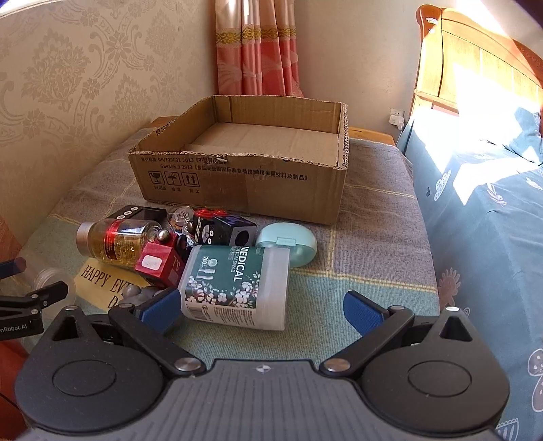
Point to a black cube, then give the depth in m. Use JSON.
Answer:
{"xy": [231, 231], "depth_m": 0.224}

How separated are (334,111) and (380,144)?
0.361 ft

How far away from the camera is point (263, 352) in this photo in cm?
18.4

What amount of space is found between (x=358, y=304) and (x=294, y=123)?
0.401 meters

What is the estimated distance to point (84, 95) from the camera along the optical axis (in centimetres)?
33.7

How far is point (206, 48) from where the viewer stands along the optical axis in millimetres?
714

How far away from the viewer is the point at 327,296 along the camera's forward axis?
0.713 feet

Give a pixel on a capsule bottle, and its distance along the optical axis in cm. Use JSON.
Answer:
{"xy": [115, 241], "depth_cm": 20.2}

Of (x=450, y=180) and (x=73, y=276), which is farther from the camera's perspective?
(x=450, y=180)

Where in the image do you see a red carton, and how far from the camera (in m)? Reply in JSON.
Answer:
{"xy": [156, 265], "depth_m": 0.189}

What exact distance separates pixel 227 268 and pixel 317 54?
1.416 meters

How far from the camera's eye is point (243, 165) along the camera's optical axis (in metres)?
0.241

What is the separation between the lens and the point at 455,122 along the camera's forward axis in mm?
855

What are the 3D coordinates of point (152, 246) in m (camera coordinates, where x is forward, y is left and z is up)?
(0.199, 0.094, -0.012)

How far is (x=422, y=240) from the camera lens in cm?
25.8

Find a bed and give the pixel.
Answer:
(492, 221)

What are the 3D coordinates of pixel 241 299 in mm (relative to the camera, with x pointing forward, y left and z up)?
(173, 15, -47)

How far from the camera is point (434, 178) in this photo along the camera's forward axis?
800mm

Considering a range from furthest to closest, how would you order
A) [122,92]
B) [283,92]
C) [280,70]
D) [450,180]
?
[283,92] > [280,70] > [450,180] > [122,92]

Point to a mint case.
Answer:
[288,244]

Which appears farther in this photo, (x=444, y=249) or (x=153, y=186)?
(x=444, y=249)

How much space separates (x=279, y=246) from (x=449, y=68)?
1.373 metres
